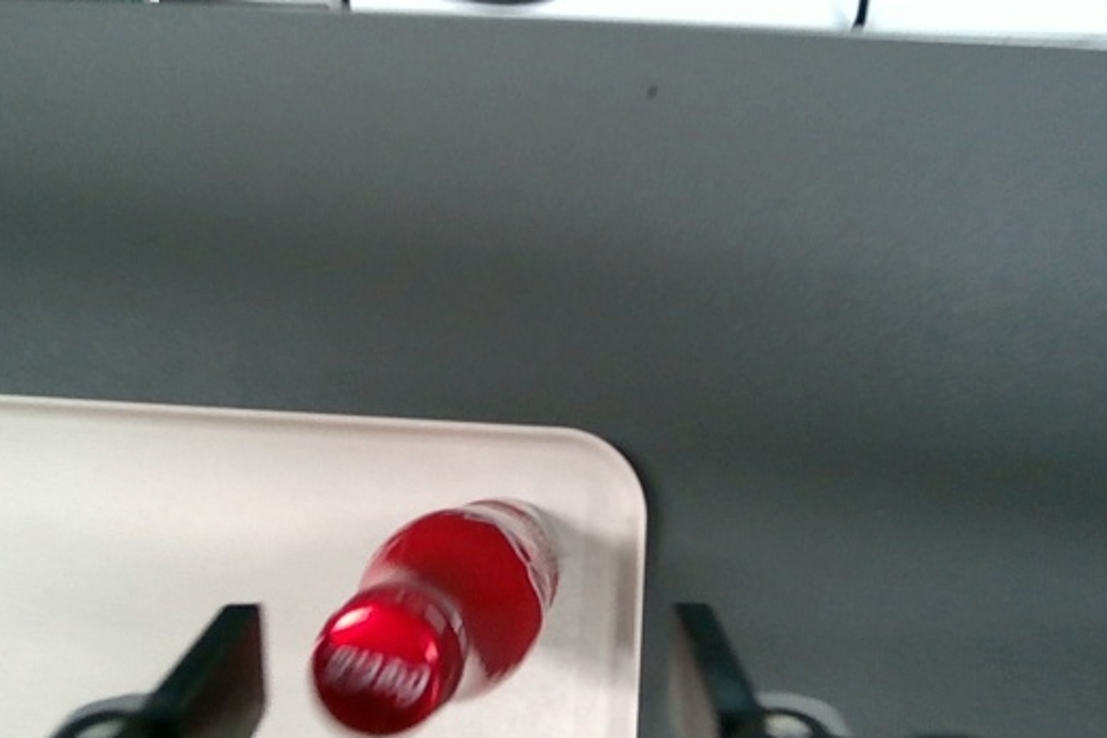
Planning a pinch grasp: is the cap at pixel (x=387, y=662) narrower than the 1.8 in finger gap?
Yes
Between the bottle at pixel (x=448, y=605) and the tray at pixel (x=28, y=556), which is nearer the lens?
The bottle
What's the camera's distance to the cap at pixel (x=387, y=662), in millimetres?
Roughly 176 mm
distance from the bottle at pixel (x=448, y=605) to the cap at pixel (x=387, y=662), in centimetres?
Roughly 2.4 cm
